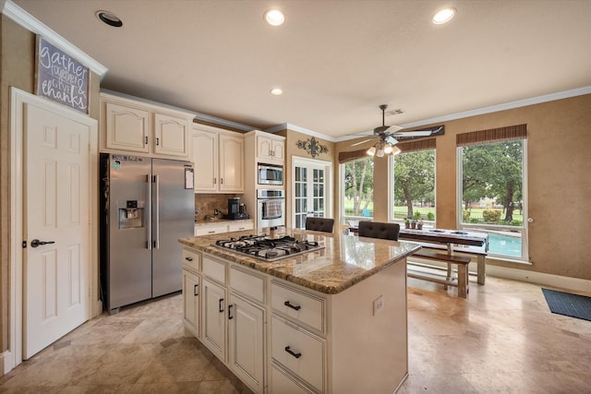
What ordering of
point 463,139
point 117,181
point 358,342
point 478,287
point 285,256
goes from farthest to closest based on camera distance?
point 463,139
point 478,287
point 117,181
point 285,256
point 358,342

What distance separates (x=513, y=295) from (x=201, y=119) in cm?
523

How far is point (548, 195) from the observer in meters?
3.57

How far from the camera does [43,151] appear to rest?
7.00 feet

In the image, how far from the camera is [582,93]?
10.9 ft

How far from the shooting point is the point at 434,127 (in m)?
4.48

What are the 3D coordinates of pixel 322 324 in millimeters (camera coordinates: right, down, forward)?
(123, 575, 1127)

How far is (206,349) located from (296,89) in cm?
304

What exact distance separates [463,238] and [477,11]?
2547 millimetres

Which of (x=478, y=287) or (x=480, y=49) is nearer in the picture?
(x=480, y=49)

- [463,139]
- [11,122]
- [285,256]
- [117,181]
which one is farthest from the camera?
[463,139]

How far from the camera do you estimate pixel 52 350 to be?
2131 mm

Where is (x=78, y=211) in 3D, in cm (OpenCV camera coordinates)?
(-216, 15, 249)

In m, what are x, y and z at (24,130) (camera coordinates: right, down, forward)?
(-2.15, -0.53, 1.98)

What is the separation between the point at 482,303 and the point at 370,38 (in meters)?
3.22

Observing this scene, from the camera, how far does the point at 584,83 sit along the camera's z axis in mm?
3158

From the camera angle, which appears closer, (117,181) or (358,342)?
(358,342)

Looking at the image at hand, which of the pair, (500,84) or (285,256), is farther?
(500,84)

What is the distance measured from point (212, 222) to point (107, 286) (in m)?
1.46

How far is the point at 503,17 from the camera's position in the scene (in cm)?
191

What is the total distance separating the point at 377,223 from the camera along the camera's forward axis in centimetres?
263

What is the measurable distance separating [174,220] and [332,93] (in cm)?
267

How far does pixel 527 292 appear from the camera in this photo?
330 centimetres
